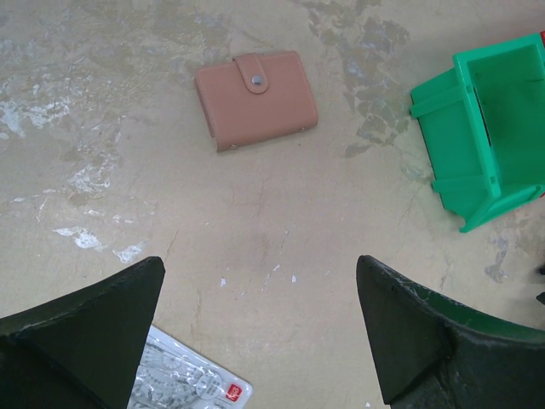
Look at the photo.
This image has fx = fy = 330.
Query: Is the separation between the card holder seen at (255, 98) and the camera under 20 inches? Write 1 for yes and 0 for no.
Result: 1
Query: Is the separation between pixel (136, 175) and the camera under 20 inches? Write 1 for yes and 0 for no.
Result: 1
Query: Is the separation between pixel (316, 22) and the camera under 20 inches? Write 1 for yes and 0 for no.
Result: 1
